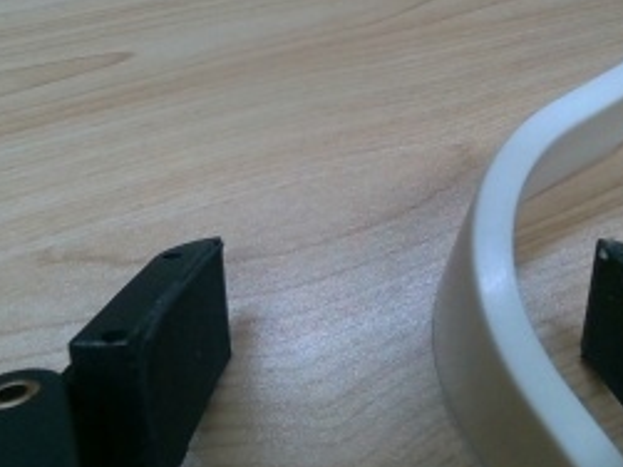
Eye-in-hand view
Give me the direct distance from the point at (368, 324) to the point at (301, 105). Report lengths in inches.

A straight line from the point at (368, 324) to the point at (301, 105) would be 2.4 in long.

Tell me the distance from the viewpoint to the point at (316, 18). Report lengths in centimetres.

The camera sees the point at (316, 18) at a depth of 15.4 cm.

